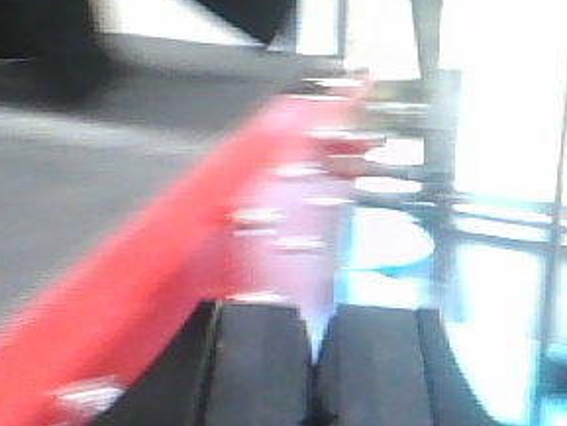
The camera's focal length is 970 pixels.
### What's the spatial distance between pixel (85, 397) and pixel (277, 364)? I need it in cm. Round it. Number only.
30

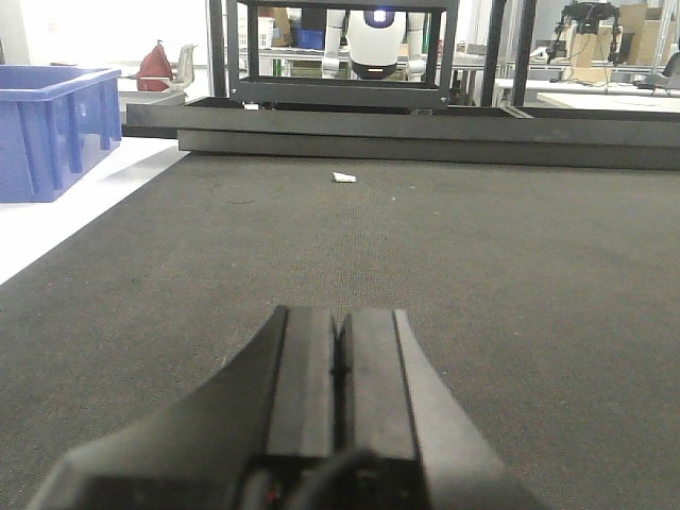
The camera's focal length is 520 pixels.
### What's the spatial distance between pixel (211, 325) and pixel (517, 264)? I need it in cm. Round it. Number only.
31

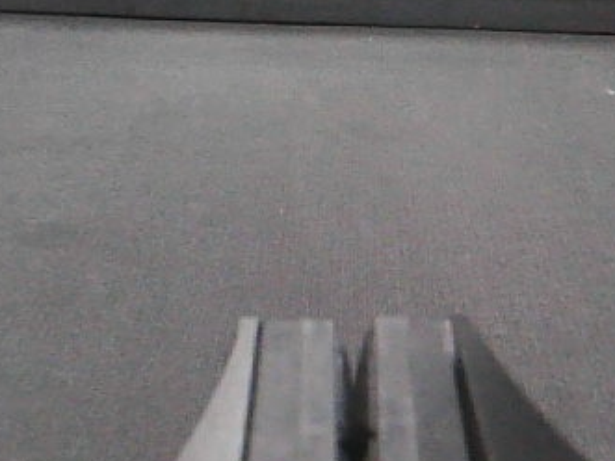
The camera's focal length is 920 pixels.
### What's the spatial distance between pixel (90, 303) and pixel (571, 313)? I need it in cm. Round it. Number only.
24

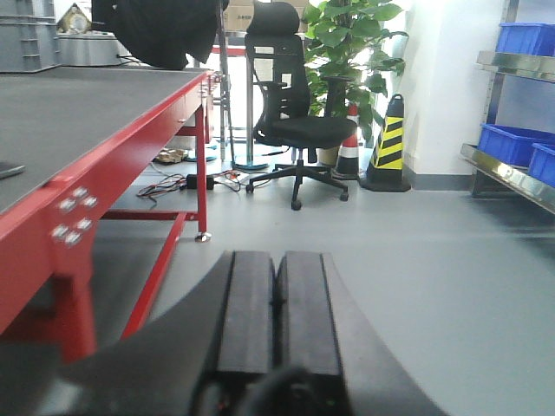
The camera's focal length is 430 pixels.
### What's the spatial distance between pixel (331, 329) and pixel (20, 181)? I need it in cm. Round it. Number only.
59

